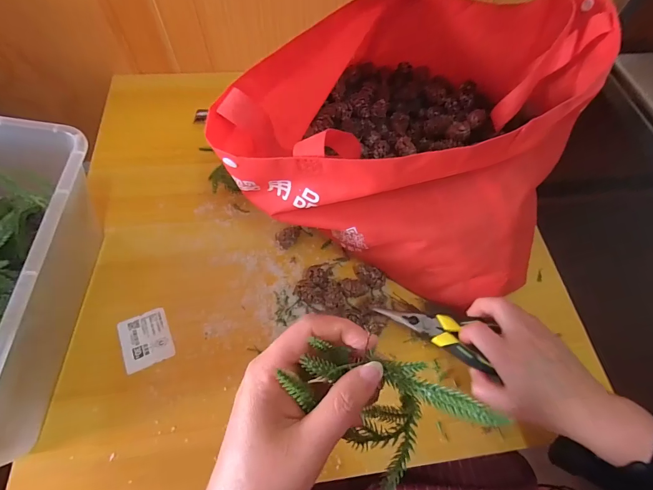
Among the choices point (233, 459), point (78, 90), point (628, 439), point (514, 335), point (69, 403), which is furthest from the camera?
point (78, 90)

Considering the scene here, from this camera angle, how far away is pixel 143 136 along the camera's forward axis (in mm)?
525

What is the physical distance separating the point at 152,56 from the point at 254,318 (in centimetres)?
46.6

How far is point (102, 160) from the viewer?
0.502 metres

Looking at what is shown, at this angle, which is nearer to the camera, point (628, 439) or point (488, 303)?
point (628, 439)

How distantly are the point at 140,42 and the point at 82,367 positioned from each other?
474 mm

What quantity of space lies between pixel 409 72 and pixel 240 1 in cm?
26.6

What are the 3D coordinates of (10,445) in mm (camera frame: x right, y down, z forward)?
(-247, 158, 277)

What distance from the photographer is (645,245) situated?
1.933 feet

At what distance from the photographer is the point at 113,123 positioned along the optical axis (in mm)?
529

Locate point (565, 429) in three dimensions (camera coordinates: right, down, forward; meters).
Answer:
(0.192, 0.148, 0.268)

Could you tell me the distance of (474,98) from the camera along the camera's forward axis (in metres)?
0.452

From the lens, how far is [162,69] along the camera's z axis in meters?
0.590

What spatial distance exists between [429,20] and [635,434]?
1.286ft

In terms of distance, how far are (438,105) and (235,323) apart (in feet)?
1.239

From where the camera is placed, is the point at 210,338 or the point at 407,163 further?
the point at 210,338

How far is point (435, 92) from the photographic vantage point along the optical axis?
17.97 inches

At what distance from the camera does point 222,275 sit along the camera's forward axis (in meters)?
0.412

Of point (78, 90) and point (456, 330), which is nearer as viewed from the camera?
point (456, 330)

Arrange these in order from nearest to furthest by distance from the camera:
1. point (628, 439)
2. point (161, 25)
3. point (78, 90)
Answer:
point (628, 439), point (161, 25), point (78, 90)

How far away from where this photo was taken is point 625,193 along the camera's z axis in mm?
612

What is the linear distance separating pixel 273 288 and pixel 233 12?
16.24 inches

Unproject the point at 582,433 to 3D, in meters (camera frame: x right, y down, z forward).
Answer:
(0.201, 0.148, 0.261)
